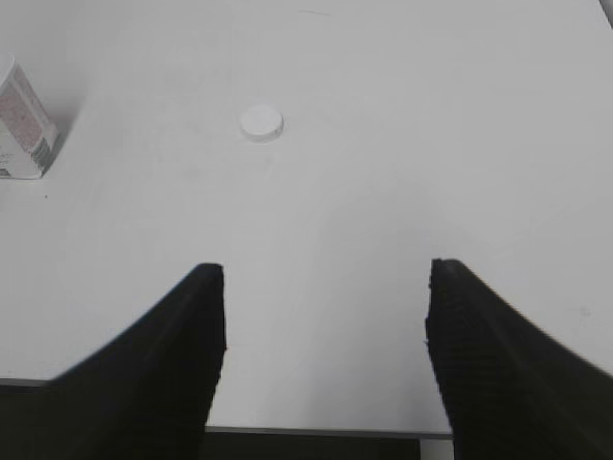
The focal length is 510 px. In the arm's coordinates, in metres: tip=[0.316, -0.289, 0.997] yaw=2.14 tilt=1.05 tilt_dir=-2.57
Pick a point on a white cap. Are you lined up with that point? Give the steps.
White cap: at (263, 123)
Spot straight below the gripper: (325, 456)
Gap right in the image ≈ -0.055 m
Gap up in the image ≈ 0.275 m
Image right, in the arm's axes = (cos(yaw), sin(yaw)) = (cos(2.14), sin(2.14)) = (-0.539, 0.842)
Image up, in the arm's axes = (-sin(yaw), cos(yaw)) = (-0.842, -0.539)
Move = gap right * image right + gap up * image up = -0.055 * (-0.539, 0.842) + 0.275 * (-0.842, -0.539) = (-0.202, -0.195) m
New position = tip + move = (0.316, -0.289) + (-0.202, -0.195) = (0.114, -0.484) m
Distance to move = sqrt((-0.202)^2 + (-0.195)^2) = 0.281 m
Lined up (within 0.02 m)? 0.281 >= 0.02, so no
